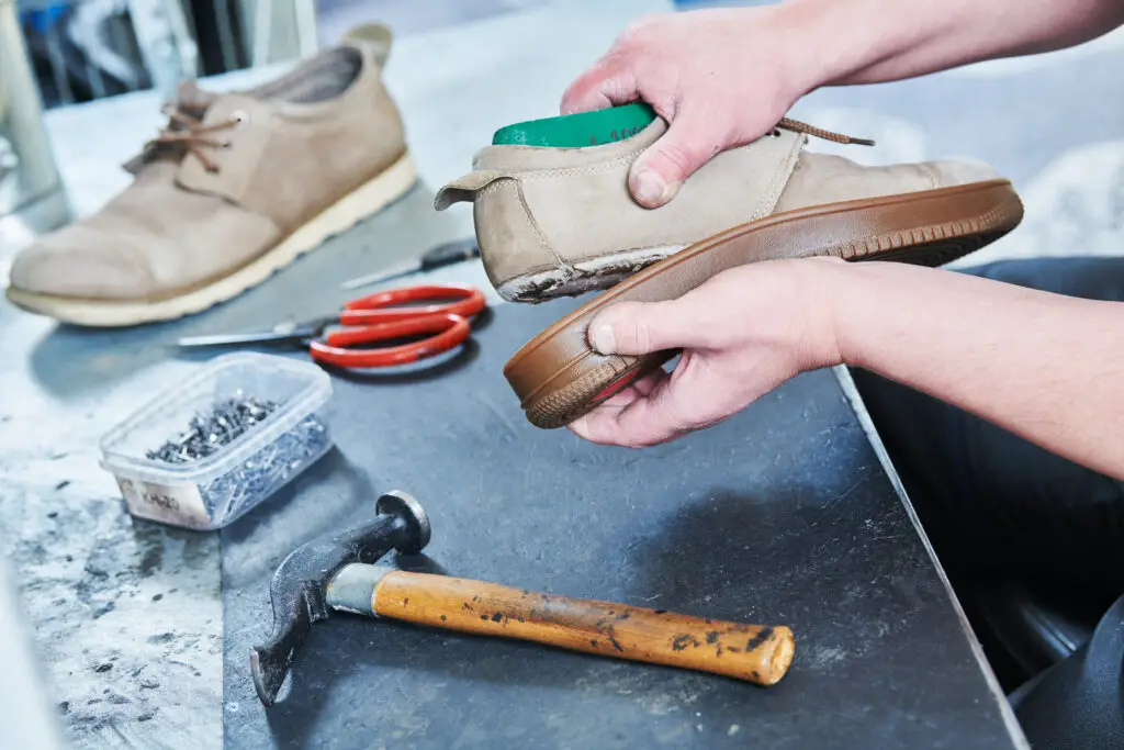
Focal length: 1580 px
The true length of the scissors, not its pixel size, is 19 cm.
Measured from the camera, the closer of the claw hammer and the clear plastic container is the claw hammer.
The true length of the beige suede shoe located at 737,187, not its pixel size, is 29 cm.
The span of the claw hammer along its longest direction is 23 cm.
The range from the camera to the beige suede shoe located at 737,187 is 83 cm.
